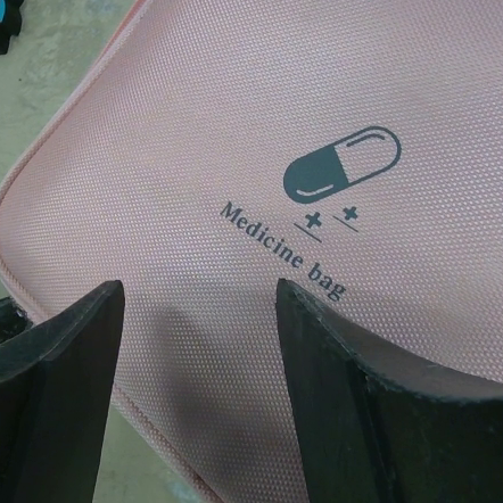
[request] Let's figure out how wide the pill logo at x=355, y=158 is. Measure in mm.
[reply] 16mm.
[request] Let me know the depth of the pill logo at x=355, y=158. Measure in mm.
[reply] 146mm.
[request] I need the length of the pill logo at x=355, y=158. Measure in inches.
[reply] 1.5in.
